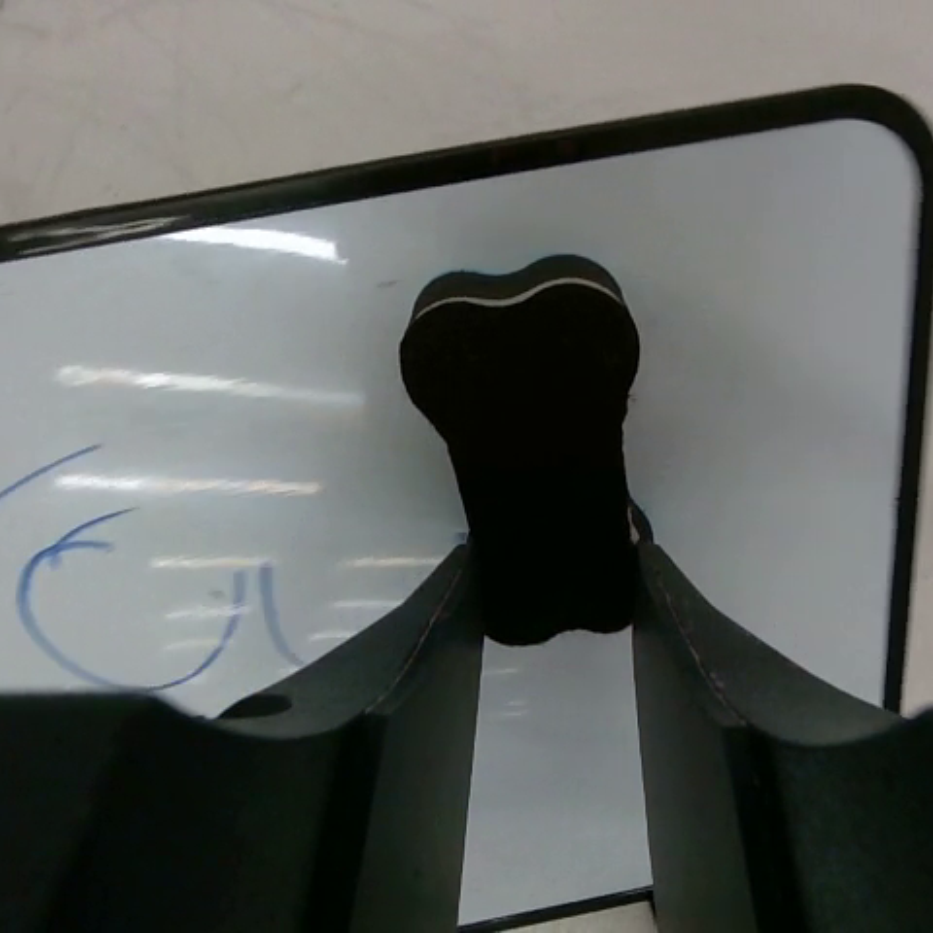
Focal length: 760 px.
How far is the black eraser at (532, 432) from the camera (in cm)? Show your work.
True size ≈ 7.1 cm
Opposite edges: (507, 275), (564, 630)
Size in the image = √((564 − 507)² + (630 − 275)²) = 360 px
Distance = focal length × true size / size in the image = 760 × 7.1 / 360 = 15.0 cm
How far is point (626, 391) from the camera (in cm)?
13.4
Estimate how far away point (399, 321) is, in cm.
14.6
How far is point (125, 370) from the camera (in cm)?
14.5
